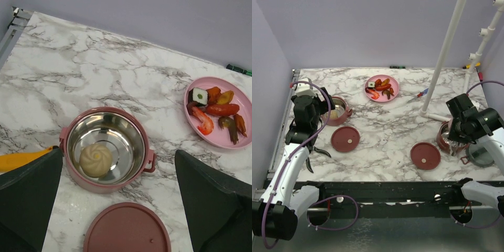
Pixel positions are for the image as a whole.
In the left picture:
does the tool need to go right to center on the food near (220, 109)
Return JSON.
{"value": true}
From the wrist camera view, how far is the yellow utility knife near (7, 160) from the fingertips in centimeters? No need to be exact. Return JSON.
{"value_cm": 28}
